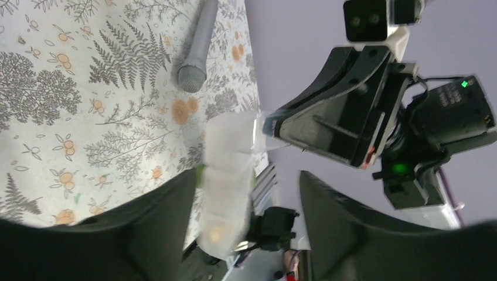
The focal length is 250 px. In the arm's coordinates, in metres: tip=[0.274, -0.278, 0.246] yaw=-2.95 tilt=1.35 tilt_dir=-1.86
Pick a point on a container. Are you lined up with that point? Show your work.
Container: pixel (225, 175)
Spot straight below the gripper: (232, 175)
Gap right in the image ≈ 0.000 m
Gap up in the image ≈ 0.000 m
Image right, in the arm's axes = (cos(yaw), sin(yaw)) = (cos(-2.95), sin(-2.95)) = (-0.982, -0.190)
Image up, in the arm's axes = (-sin(yaw), cos(yaw)) = (0.190, -0.982)
Move = gap right × image right + gap up × image up = 0.000 × (-0.982, -0.190) + 0.000 × (0.190, -0.982) = (0.000, 0.000) m
New position = tip + move = (0.274, -0.278) + (0.000, 0.000) = (0.274, -0.278) m
Distance to move = √(0.000² + 0.000²) = 0.000 m
Lined up (within 0.02 m)? 0.000 < 0.02, so yes
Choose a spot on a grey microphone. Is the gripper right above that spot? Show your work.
Grey microphone: pixel (196, 52)
Spot straight below the gripper: (232, 175)
Gap right in the image ≈ 0.201 m (as if seen from straight overhead; perspective puts the point's pixel left of the landing spot)
Gap up in the image ≈ 0.231 m
Image right, in the arm's axes = (cos(yaw), sin(yaw)) = (cos(-2.95), sin(-2.95)) = (-0.982, -0.190)
Image up, in the arm's axes = (-sin(yaw), cos(yaw)) = (0.190, -0.982)
Move = gap right × image right + gap up × image up = 0.201 × (-0.982, -0.190) + 0.231 × (0.190, -0.982) = (-0.153, -0.265) m
New position = tip + move = (0.274, -0.278) + (-0.153, -0.265) = (0.121, -0.543) m
Distance to move = √((-0.153)² + (-0.265)²) = 0.306 m
Lined up (within 0.02 m)? 0.306 ≥ 0.02, so no
